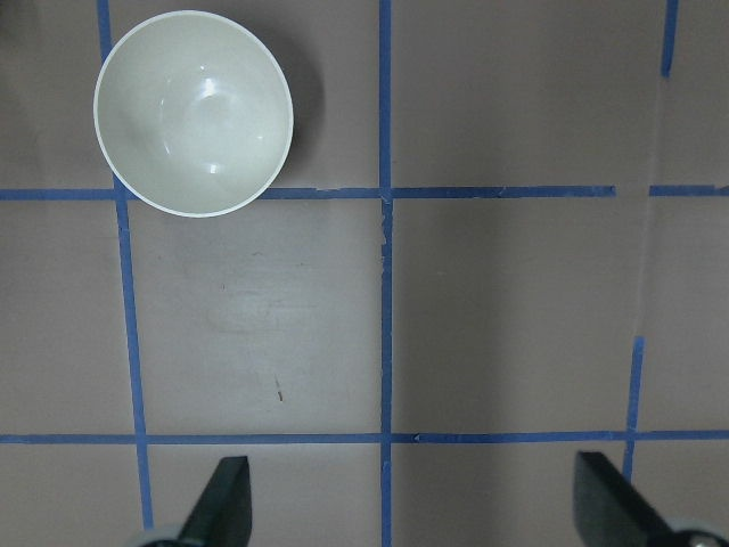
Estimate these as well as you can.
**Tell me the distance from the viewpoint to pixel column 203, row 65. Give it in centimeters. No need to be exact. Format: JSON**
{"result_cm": 44}

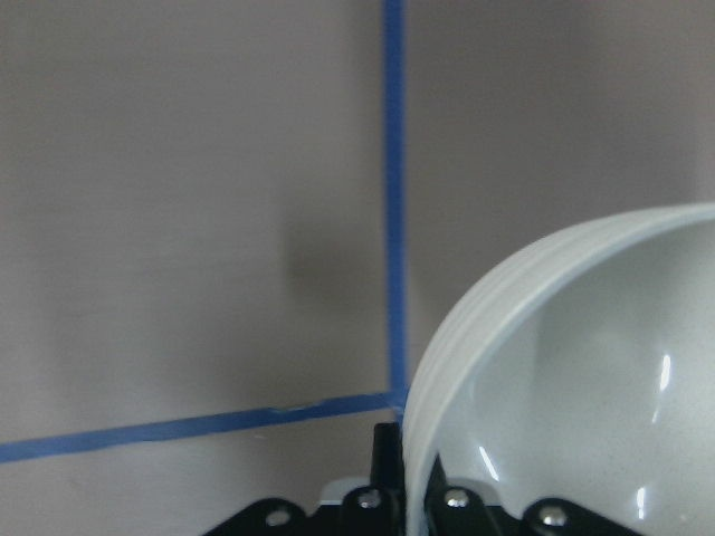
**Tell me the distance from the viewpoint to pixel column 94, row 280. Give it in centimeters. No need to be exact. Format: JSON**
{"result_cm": 23}

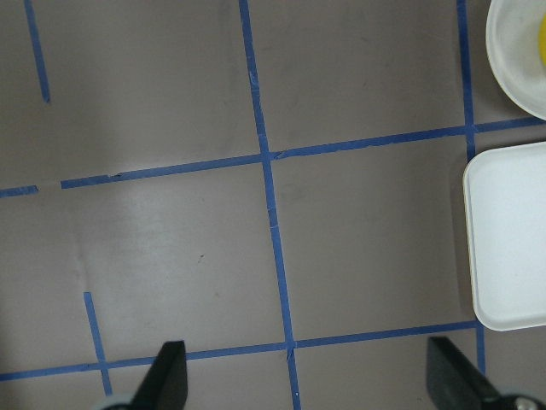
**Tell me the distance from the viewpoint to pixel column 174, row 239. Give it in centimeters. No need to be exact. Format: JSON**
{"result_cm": 49}

